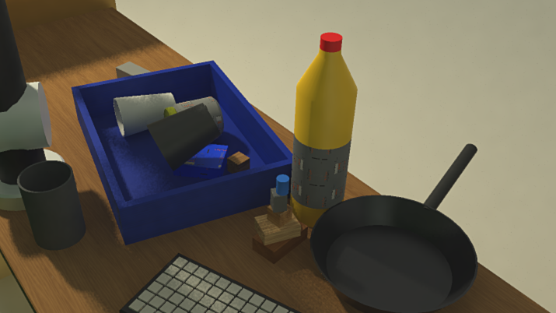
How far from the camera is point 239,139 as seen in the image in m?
1.142

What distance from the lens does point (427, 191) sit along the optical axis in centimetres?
231.4

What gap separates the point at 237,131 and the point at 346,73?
395 mm

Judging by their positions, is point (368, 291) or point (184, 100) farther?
point (184, 100)

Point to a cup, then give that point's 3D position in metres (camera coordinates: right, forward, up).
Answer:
[183,134], at (-0.155, 0.962, 0.037)

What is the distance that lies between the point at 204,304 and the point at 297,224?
7.41 inches

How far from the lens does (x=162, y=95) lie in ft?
3.736

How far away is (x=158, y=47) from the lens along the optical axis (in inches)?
58.00

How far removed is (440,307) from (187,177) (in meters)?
0.491

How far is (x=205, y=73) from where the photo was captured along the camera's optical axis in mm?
1251

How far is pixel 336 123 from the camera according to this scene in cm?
83.3

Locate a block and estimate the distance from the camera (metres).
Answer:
(274, 231), 0.869 metres

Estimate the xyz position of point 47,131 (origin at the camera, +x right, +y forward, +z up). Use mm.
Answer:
(-376, 945, 41)

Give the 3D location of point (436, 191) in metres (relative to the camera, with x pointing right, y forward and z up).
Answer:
(0.256, 0.951, -0.057)

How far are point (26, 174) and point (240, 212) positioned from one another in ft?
1.112

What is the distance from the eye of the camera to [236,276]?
0.856 metres

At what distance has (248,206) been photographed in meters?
0.973
